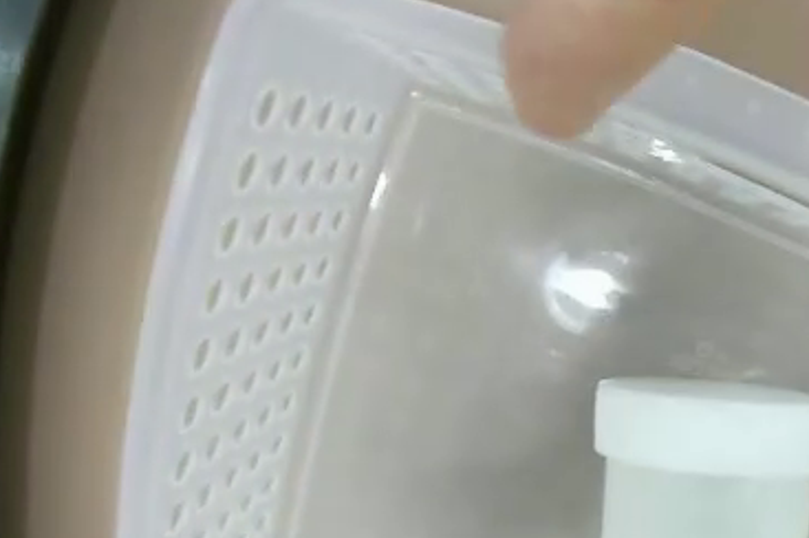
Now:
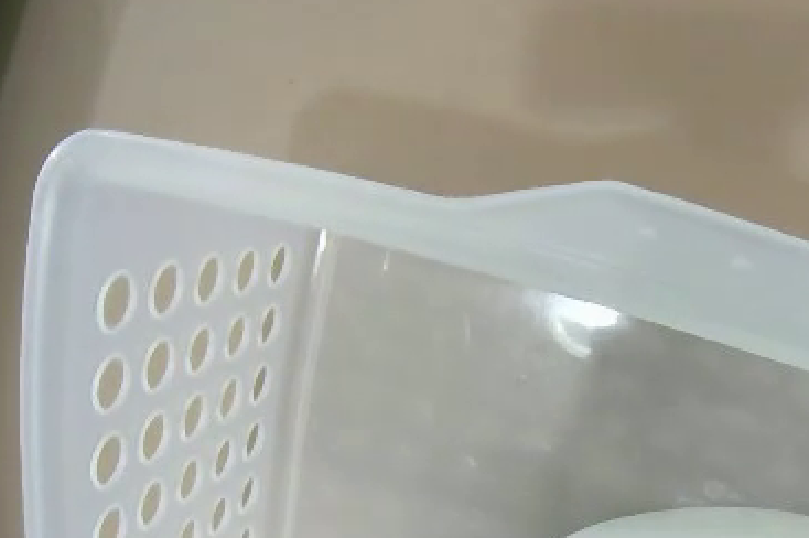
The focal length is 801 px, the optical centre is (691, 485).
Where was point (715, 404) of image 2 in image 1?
[713, 277]
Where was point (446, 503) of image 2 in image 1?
[479, 344]
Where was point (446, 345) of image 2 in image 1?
[497, 209]
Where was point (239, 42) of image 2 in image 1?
out of view
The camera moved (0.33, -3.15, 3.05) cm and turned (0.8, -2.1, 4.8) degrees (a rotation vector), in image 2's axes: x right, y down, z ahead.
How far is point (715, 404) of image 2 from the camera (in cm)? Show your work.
In image 1: (713, 277)
Lens distortion: small
Corrected for the turn = (713, 277) rotated by (-0.8, 2.1, -4.8) degrees = (725, 286)
Disparity in y = 286 − 404 = -118 px
Pixels from centre = 286 − 485 = -199 px
Depth = (focal length × move down − pixels from centre × move ahead) ÷ disparity = (801 × (-3.15) − (-199) × 3.05) ÷ (-118) = (-2523.15 − (-606.95)) ÷ (-118) = -1916.2 ÷ (-118) = 16.2 cm
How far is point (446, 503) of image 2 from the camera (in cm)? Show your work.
In image 1: (479, 344)
Lens distortion: small
Corrected for the turn = (479, 344) rotated by (-0.8, 2.1, -4.8) degrees = (500, 374)
Disparity in y = 374 − 503 = -129 px
Pixels from centre = 374 − 485 = -111 px
Depth = (focal length × move down − pixels from centre × move ahead) ÷ disparity = (801 × (-3.15) − (-111) × 3.05) ÷ (-129) = (-2523.15 − (-338.55)) ÷ (-129) = -2184.6 ÷ (-129) = 16.9 cm
